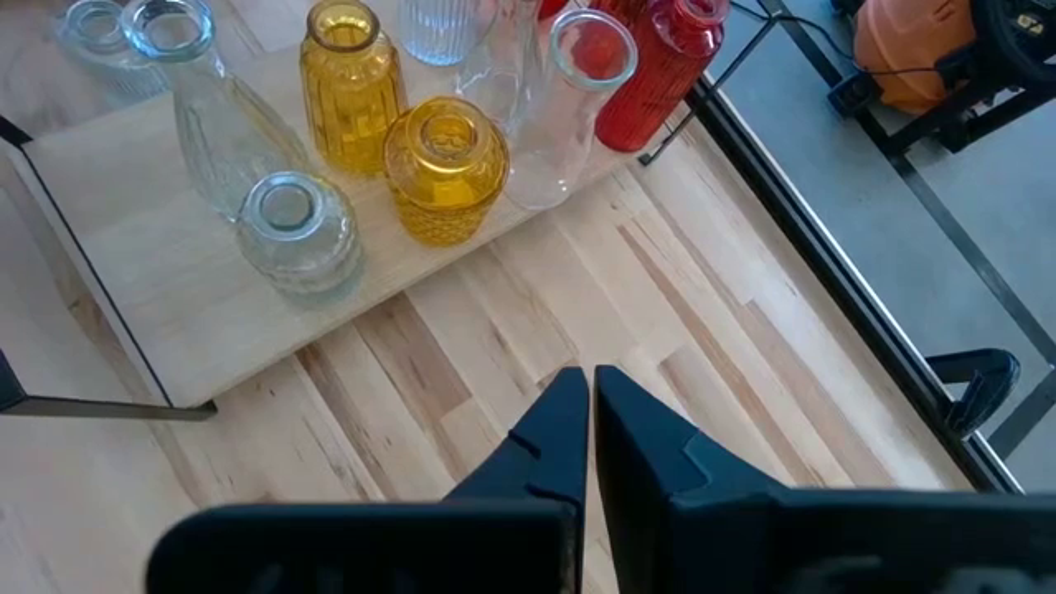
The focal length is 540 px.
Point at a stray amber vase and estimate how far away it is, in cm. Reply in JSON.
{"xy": [350, 58], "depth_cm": 28.1}
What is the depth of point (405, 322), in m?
0.401
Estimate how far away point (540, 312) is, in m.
0.427
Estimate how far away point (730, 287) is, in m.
0.470
